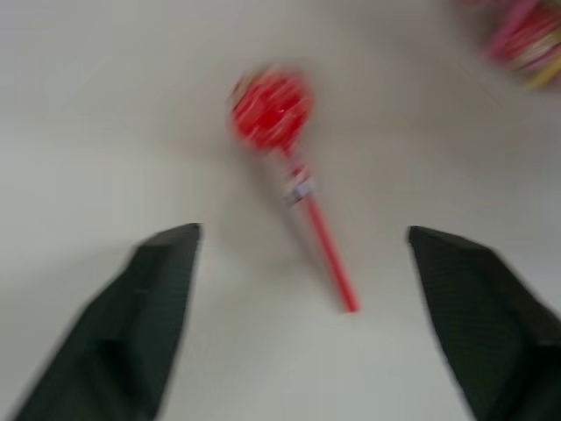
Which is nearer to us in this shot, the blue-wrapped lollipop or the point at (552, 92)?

I can't answer that: there isn't a blue-wrapped lollipop in the photo.

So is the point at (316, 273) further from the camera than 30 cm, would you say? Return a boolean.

False

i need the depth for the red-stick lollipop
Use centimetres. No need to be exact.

13 cm

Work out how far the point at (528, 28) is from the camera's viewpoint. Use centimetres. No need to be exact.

14 cm

